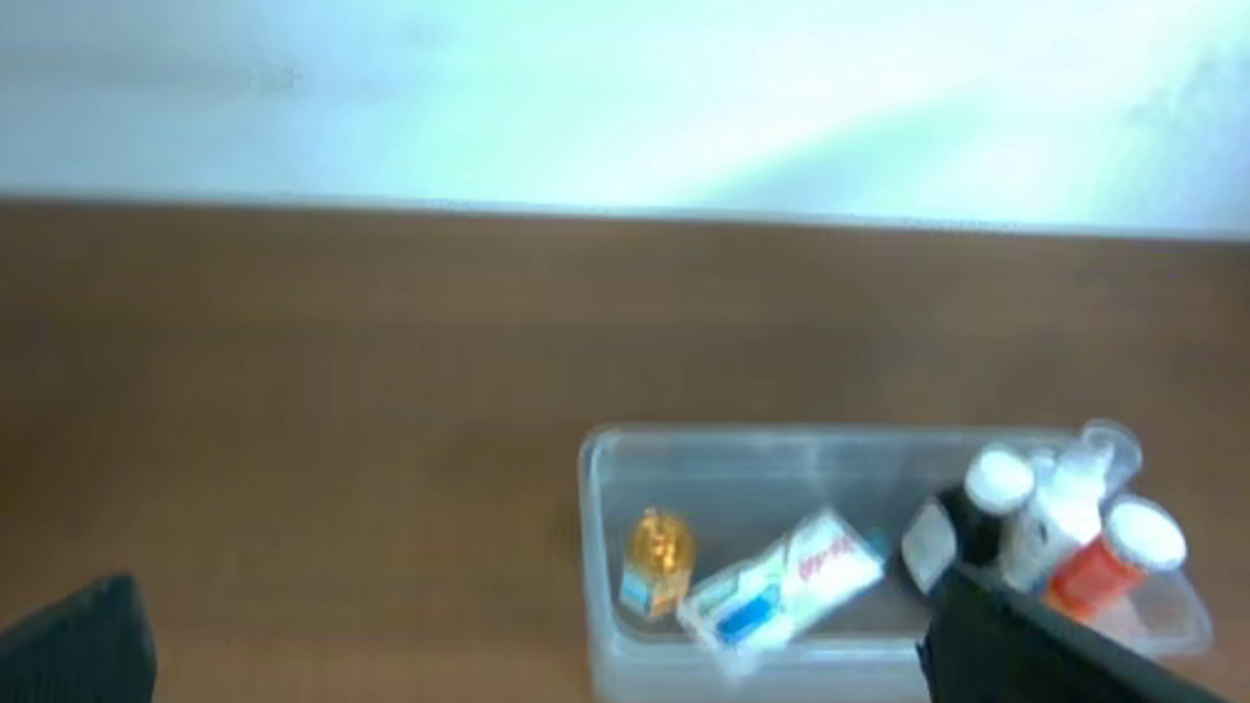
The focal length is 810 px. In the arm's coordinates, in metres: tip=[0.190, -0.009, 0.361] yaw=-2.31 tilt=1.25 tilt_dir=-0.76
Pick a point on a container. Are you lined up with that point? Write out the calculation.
Container: at (739, 478)
Spot straight below the gripper: below the picture
Gap right in the picture ≈ 0.140 m
Gap up in the picture ≈ 0.238 m
Picture right, in the arm's axes = (cos(yaw), sin(yaw)) = (cos(-2.31), sin(-2.31)) = (-0.674, -0.739)
Picture up, in the arm's axes = (-sin(yaw), cos(yaw)) = (0.739, -0.674)
Move = gap right · picture right + gap up · picture up = 0.140 · (-0.674, -0.739) + 0.238 · (0.739, -0.674) = (0.082, -0.264) m
Target = tip + move = (0.190, -0.009) + (0.082, -0.264) = (0.272, -0.273) m
Length of the move = √(0.082² + (-0.264)²) = 0.276 m
Lined up (within 0.02 m)? 0.276 ≥ 0.02, so no
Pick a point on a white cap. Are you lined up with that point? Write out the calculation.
White cap: at (1000, 480)
Spot straight below the gripper: below the picture
Gap right in the picture ≈ 0.272 m
Gap up in the picture ≈ 0.214 m
Picture right, in the arm's axes = (cos(yaw), sin(yaw)) = (cos(-2.31), sin(-2.31)) = (-0.674, -0.739)
Picture up, in the arm's axes = (-sin(yaw), cos(yaw)) = (0.739, -0.674)
Move = gap right · picture right + gap up · picture up = 0.272 · (-0.674, -0.739) + 0.214 · (0.739, -0.674) = (-0.025, -0.345) m
Target = tip + move = (0.190, -0.009) + (-0.025, -0.345) = (0.165, -0.354) m
Length of the move = √((-0.025)² + (-0.345)²) = 0.346 m
Lined up (within 0.02 m)? 0.346 ≥ 0.02, so no
